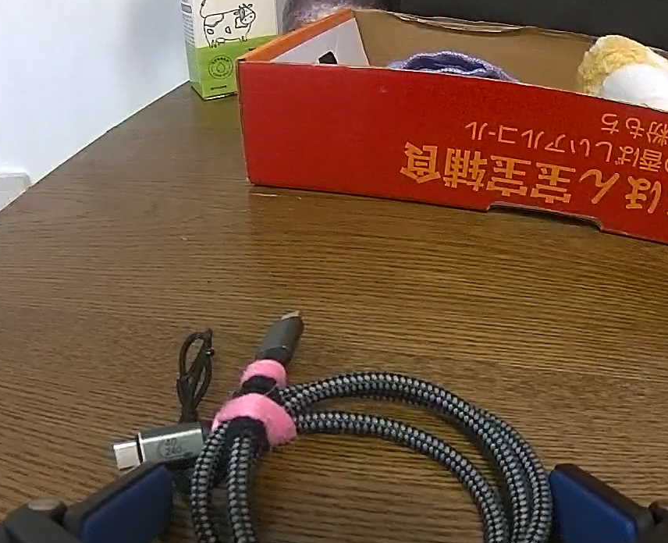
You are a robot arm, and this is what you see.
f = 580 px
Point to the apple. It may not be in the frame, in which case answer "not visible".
not visible

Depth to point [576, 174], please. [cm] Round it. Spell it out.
twenty-six centimetres

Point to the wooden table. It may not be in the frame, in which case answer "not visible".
[442, 309]

